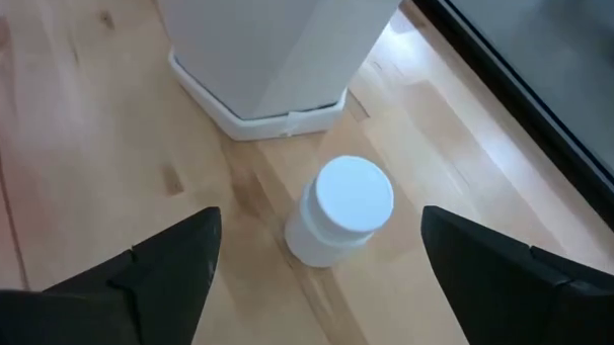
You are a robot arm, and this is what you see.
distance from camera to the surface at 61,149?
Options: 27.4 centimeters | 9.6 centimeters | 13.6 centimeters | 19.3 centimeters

19.3 centimeters

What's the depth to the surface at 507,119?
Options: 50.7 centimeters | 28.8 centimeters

28.8 centimeters

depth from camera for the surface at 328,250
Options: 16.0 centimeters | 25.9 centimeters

16.0 centimeters

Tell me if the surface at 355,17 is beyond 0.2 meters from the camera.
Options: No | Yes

No

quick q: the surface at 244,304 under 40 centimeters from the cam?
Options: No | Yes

Yes

